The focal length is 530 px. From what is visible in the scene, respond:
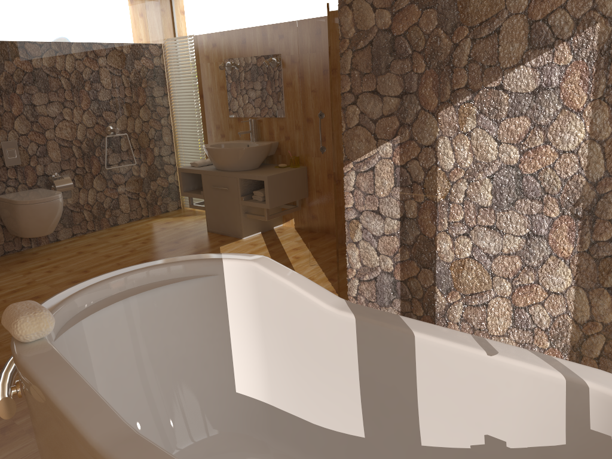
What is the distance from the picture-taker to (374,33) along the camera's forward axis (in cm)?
246

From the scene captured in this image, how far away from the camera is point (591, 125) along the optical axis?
1987 millimetres

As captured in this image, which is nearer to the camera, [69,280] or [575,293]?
[575,293]

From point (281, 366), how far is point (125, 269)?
633mm

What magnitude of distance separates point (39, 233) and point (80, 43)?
1.73 meters

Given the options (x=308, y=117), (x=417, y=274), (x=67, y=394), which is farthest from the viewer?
(x=308, y=117)

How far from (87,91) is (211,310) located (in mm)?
3658

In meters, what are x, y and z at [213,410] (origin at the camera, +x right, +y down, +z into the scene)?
(-0.33, 0.65, 1.91)

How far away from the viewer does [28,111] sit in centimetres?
443

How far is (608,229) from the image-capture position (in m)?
2.04

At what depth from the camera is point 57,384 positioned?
3.93ft

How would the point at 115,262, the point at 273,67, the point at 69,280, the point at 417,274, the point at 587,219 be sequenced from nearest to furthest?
the point at 587,219
the point at 417,274
the point at 69,280
the point at 115,262
the point at 273,67

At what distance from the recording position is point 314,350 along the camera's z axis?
1.73m

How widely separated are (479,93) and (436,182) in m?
0.44

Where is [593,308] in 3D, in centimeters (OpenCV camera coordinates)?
(116, 32, 214)

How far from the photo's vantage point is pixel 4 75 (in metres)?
4.25

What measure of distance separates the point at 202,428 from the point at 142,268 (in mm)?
609

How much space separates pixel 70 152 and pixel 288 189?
2.03 metres

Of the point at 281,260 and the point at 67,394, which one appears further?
the point at 281,260

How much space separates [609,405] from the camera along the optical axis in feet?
3.83

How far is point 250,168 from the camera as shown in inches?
178

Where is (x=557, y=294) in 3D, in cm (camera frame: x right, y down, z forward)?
(105, 27, 222)

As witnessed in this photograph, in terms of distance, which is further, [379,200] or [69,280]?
[69,280]
